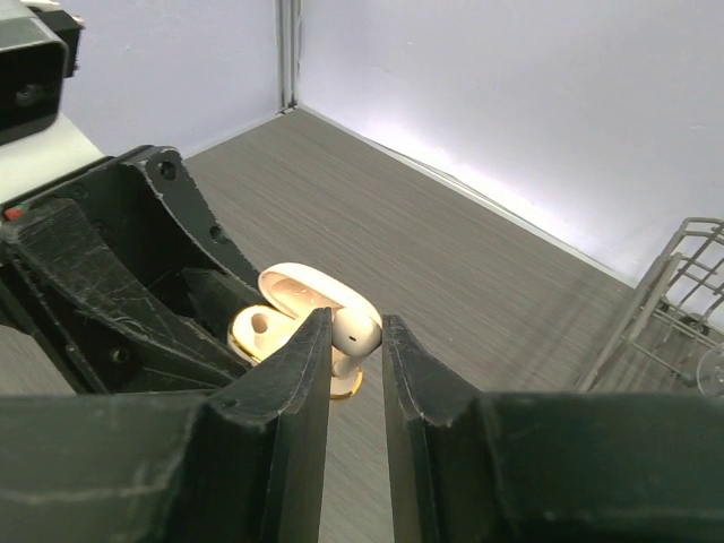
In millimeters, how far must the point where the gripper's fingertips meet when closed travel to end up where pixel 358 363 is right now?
15

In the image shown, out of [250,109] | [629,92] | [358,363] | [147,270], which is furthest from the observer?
[250,109]

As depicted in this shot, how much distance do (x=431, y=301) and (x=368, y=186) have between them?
0.811 ft

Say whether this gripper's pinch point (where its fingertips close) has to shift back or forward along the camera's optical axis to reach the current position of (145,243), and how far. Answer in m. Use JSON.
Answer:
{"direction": "forward", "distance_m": 0.037}

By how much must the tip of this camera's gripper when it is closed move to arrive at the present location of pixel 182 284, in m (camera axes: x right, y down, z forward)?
(-0.076, -0.012, 0.043)

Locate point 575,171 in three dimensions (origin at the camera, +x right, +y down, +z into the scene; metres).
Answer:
(0.306, -0.144, 0.638)

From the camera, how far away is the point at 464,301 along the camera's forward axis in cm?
58.4

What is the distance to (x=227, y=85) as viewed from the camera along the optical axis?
0.799m

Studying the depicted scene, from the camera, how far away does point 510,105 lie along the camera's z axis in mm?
650

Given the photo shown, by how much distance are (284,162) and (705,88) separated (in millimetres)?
577

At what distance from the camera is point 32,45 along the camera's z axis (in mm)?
135

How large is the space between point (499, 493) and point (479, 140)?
2.429ft

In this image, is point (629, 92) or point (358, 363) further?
point (629, 92)

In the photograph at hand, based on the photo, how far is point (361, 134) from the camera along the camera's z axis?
34.31 inches

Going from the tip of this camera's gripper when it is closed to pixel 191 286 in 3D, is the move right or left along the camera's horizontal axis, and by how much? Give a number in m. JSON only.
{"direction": "left", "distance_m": 0.072}

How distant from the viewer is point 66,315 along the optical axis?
5.90 inches

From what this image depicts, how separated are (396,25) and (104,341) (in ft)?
2.292

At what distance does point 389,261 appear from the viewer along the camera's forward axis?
61.8 cm

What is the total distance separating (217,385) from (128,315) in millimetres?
40

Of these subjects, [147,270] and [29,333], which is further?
[147,270]

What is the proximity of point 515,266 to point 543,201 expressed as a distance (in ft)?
0.443

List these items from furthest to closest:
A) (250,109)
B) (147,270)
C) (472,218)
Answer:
(250,109) > (472,218) > (147,270)

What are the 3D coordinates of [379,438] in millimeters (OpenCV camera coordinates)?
(16, 171, 451)

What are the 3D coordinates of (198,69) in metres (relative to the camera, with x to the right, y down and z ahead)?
(-0.278, -0.338, 0.738)

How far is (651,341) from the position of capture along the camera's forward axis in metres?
0.566

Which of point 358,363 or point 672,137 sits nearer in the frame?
point 358,363

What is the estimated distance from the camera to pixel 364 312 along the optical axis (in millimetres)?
150
